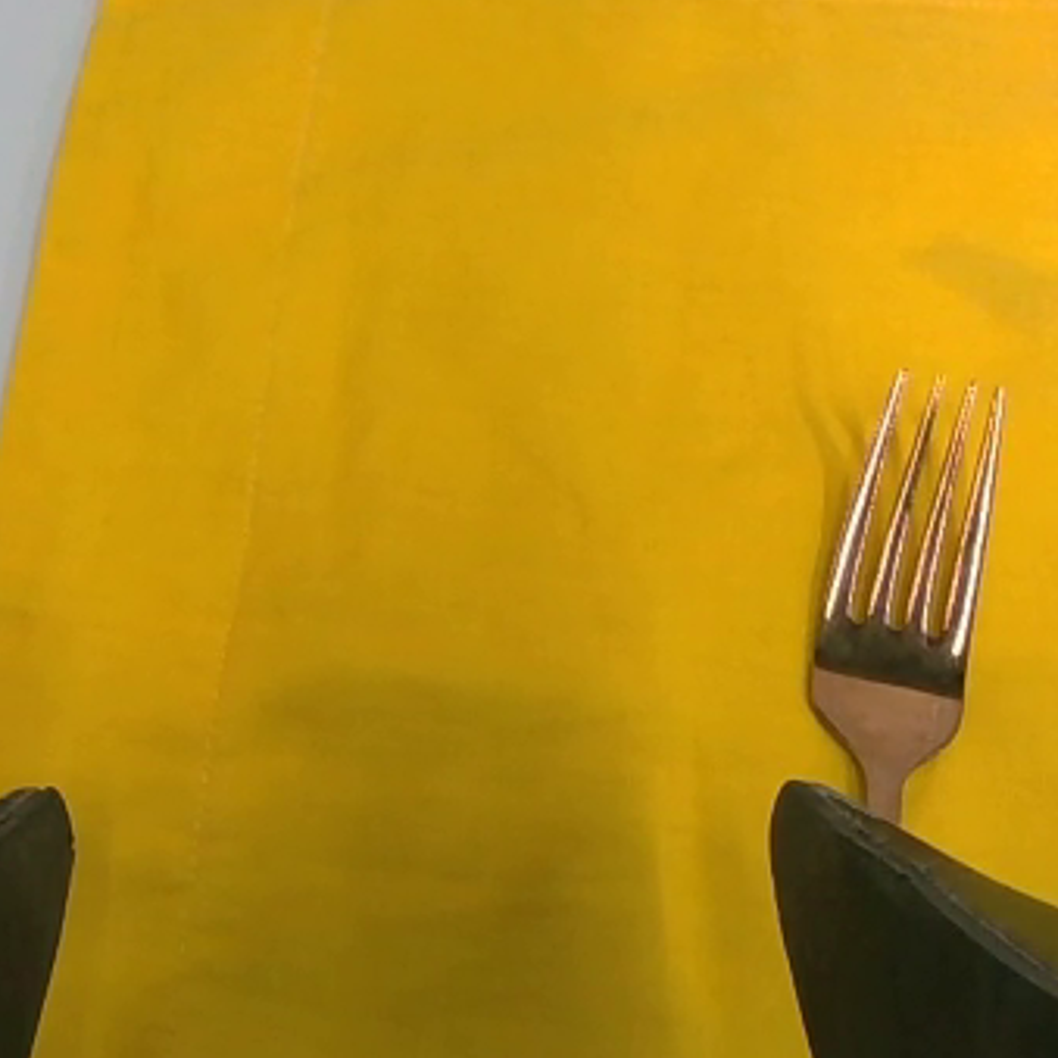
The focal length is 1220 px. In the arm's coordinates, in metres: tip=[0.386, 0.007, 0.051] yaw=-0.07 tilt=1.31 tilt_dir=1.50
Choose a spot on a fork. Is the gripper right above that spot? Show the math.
Fork: pixel (894, 647)
Going straight down, the gripper lands at: (414, 887)
Offset right in the image: about 0.076 m
Offset up in the image: about 0.038 m
Image right, in the arm's axes = (cos(yaw), sin(yaw)) = (cos(-0.07), sin(-0.07)) = (0.998, -0.070)
Image up, in the arm's axes = (-sin(yaw), cos(yaw)) = (0.070, 0.998)
Move = offset right * image right + offset up * image up = 0.076 * (0.998, -0.070) + 0.038 * (0.070, 0.998) = (0.079, 0.033) m
Target = tip + move = (0.386, 0.007) + (0.079, 0.033) = (0.465, 0.040) m
Distance to move = sqrt(0.079^2 + 0.033^2) = 0.086 m
Lined up (within 0.02 m)? 0.086 >= 0.02, so no
